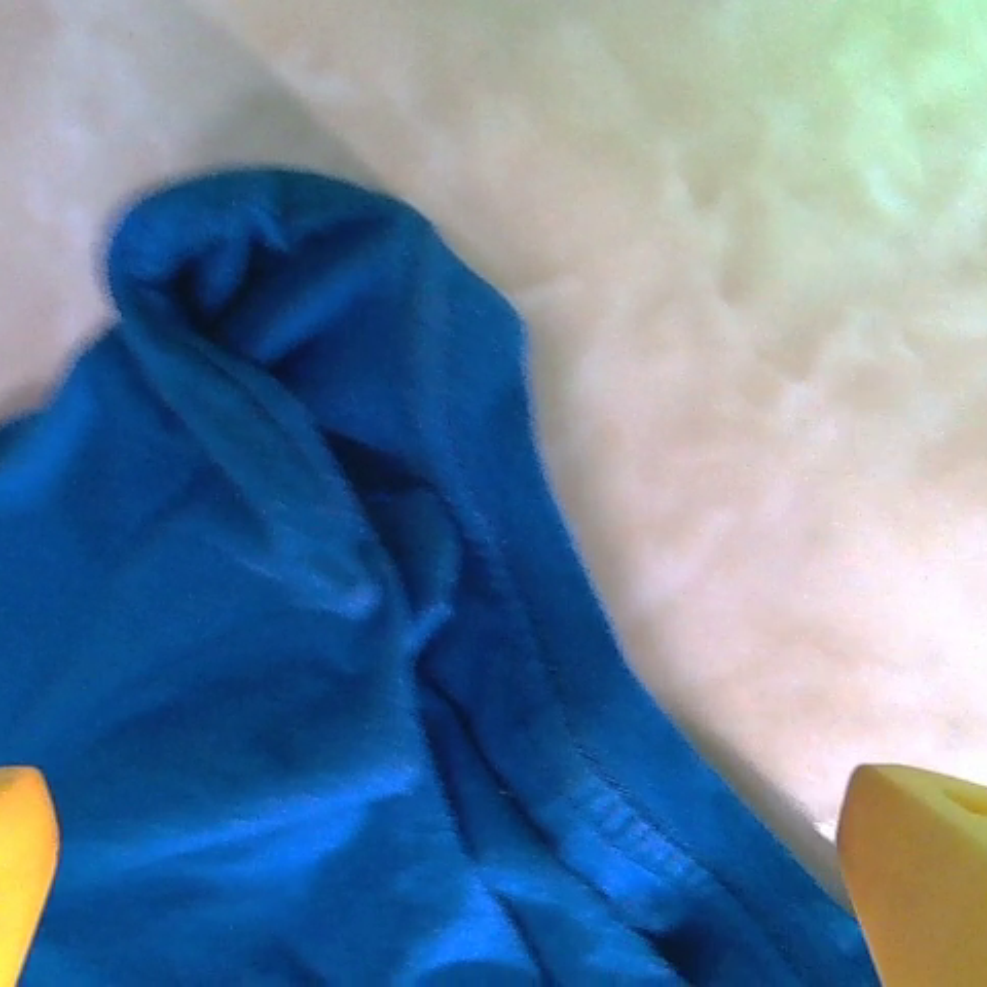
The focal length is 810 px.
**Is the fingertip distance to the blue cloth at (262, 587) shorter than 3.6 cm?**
No

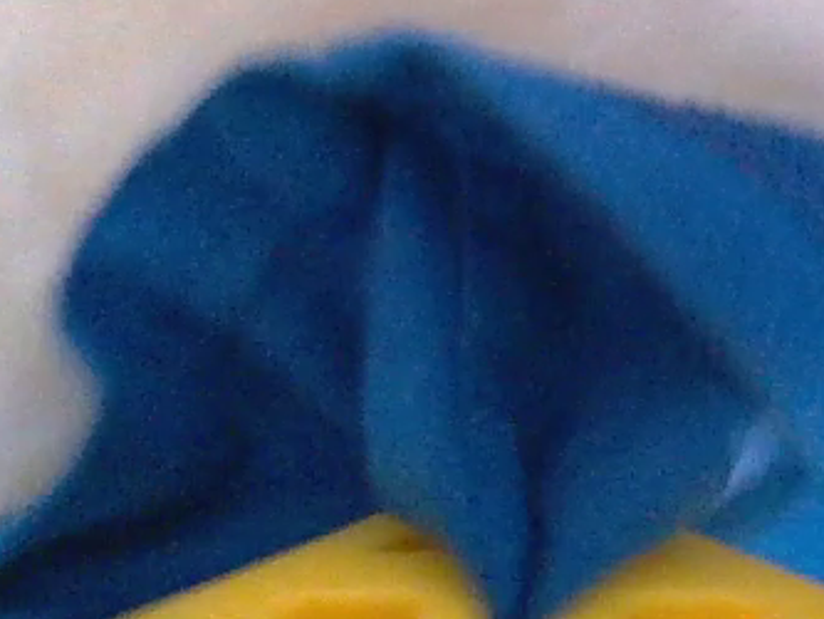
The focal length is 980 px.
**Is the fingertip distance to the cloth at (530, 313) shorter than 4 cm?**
Yes

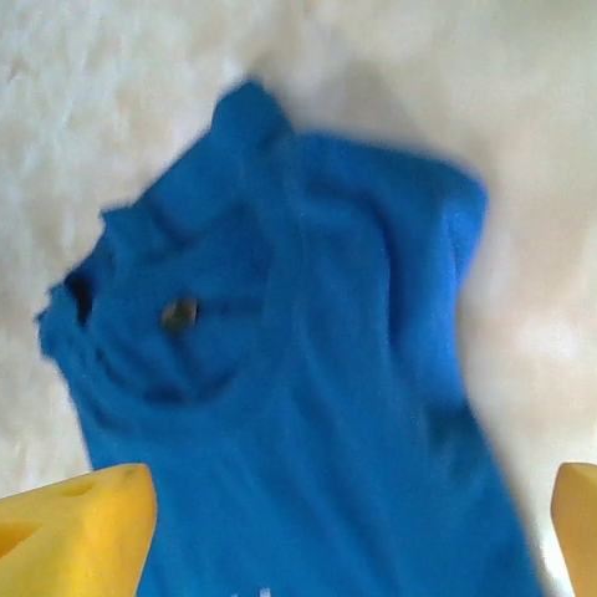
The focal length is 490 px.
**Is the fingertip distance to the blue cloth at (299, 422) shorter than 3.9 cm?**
No

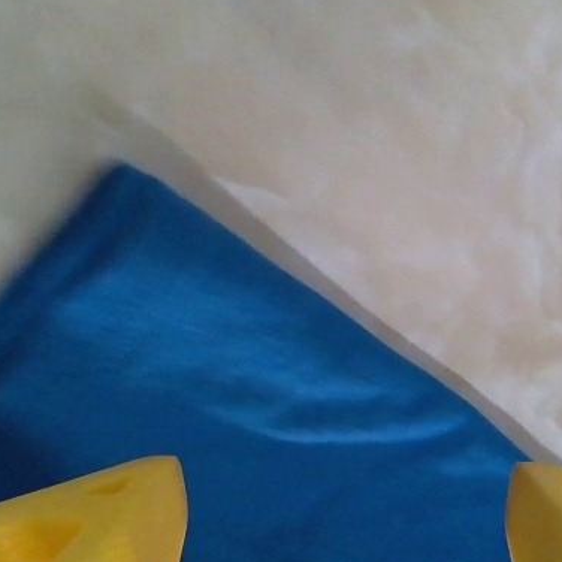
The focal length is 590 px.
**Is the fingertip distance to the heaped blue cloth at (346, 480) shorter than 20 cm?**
Yes

